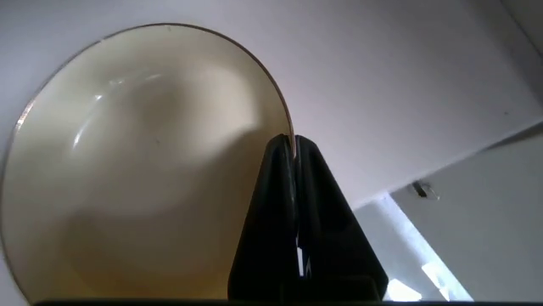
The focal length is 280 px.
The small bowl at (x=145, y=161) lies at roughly 152 mm from the camera.
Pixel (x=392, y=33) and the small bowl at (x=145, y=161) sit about 151 mm from each other.
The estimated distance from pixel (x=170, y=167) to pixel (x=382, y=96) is 118 mm.
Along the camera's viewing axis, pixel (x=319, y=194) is 85 mm out.
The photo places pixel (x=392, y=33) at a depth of 150 mm.
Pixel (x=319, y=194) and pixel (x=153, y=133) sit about 106 mm from each other.
